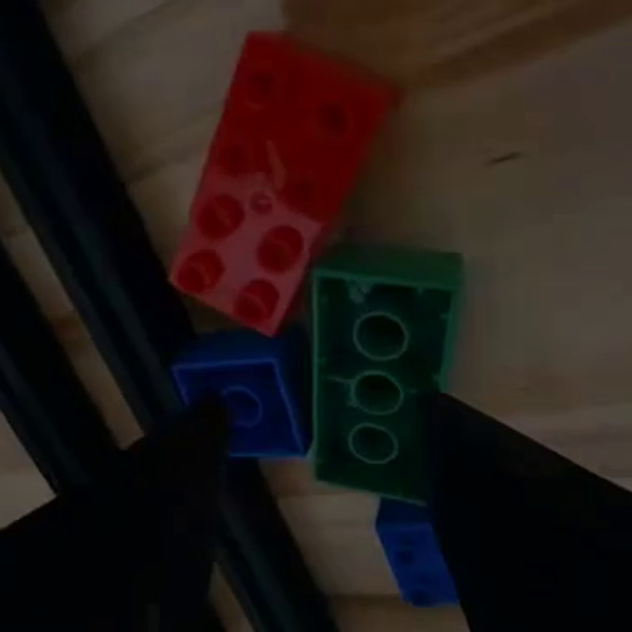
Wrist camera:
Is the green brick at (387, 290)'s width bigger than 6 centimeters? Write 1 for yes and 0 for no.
0
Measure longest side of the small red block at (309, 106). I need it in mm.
It's about 62 millimeters long.
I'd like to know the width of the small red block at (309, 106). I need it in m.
Roughly 0.031 meters.
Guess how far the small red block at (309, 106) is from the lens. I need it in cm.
I'd estimate 11.4 centimeters.
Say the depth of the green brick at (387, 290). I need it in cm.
Looks like 13.1 centimeters.
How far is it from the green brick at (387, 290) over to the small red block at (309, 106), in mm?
It's about 44 millimeters.
